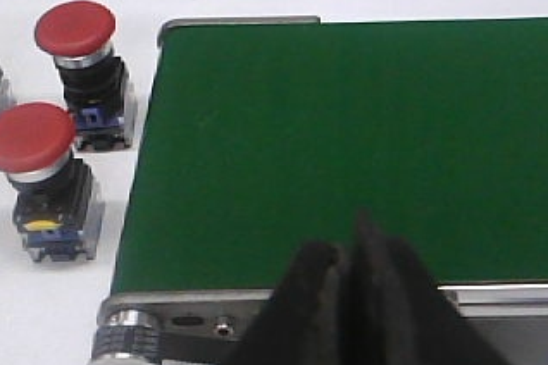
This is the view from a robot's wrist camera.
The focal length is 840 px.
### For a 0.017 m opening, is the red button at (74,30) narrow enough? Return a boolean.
False

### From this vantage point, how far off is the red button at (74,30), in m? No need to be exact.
0.41 m

